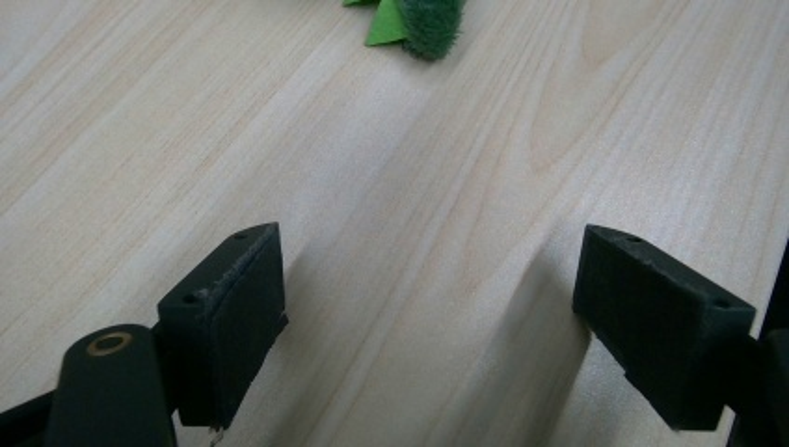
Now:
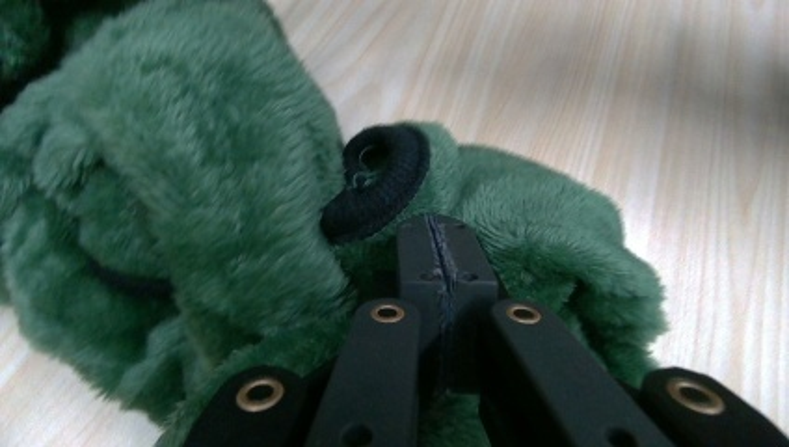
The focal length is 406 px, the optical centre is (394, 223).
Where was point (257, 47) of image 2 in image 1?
out of view
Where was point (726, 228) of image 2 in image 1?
out of view
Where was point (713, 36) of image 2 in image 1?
out of view
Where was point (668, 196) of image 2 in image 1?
out of view
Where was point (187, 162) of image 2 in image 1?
out of view
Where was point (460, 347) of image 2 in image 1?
moved
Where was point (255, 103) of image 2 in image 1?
out of view
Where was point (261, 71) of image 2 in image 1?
out of view
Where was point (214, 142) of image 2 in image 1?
out of view
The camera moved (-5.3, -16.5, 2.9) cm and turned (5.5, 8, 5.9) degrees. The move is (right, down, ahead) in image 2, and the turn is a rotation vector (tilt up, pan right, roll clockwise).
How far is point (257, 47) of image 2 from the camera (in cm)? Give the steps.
Same point in image 1: out of view, so can't triangulate
Estimated depth ≈ 10.5 cm
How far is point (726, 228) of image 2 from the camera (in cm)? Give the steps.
Same point in image 1: out of view, so can't triangulate
Estimated depth ≈ 17.1 cm
